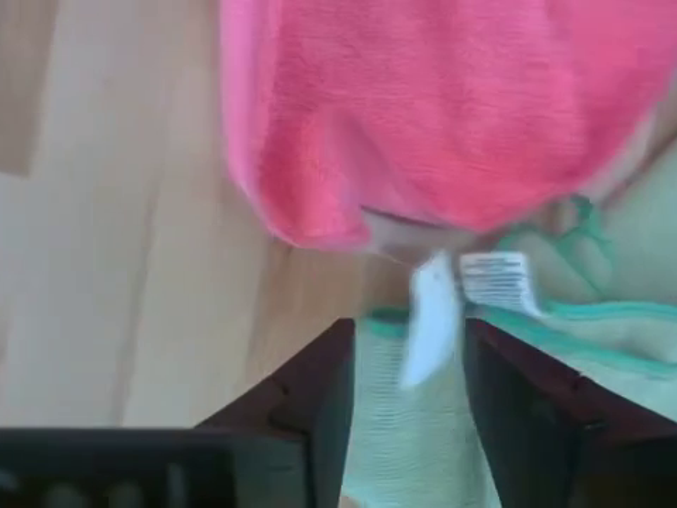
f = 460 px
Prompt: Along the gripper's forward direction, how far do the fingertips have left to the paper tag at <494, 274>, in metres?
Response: 0.074 m.

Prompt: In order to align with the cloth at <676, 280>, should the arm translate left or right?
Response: Right.

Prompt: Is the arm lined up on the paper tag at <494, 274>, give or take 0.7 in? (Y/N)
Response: N.

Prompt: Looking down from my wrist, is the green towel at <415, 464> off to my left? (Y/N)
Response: N.

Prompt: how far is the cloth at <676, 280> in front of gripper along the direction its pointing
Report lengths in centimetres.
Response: 11.8 cm.

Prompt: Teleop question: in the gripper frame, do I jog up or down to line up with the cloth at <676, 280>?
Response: Down.

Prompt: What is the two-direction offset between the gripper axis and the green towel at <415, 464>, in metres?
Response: Right: 0.010 m; down: 0.097 m.

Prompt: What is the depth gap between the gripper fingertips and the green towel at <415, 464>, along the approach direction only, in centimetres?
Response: 5.6 cm.

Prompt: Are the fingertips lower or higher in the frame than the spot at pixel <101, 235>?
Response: Lower.

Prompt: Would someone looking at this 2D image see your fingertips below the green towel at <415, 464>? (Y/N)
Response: N.

